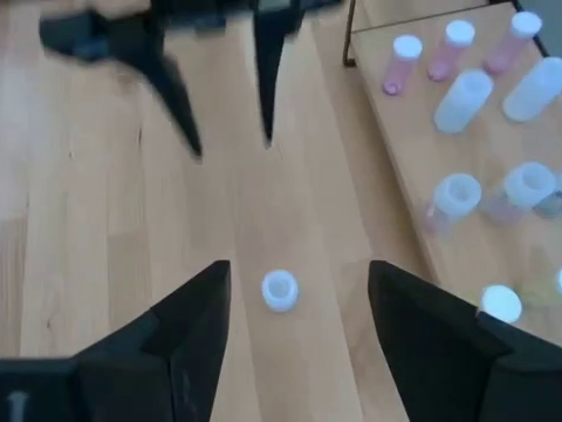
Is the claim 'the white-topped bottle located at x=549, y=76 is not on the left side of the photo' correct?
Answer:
yes
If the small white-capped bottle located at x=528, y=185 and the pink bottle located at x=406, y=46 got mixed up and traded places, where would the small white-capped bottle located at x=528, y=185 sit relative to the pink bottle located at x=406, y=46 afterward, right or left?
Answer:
left
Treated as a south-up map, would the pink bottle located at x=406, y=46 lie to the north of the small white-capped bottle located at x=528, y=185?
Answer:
no
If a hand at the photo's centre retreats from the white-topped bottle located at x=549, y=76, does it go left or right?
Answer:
left
